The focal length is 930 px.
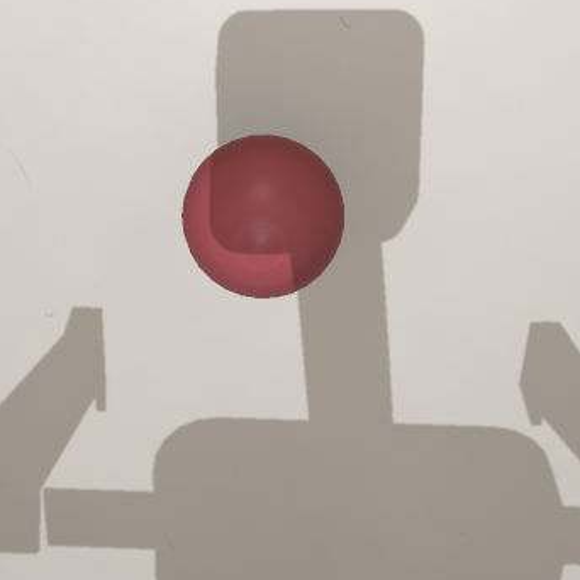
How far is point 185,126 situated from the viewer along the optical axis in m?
0.233

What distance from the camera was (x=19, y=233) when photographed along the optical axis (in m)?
0.245

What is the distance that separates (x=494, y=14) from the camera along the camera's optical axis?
22.1 centimetres

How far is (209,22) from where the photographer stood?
0.222 metres

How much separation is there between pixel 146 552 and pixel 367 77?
16.0cm

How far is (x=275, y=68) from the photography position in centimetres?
22.7

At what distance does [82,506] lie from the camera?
11.07 inches

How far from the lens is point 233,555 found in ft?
0.946

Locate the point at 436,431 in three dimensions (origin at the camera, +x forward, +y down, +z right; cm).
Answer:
(26.8, 4.1, 4.2)

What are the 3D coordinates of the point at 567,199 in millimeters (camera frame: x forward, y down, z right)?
(239, -23, 70)

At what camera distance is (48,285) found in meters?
0.251
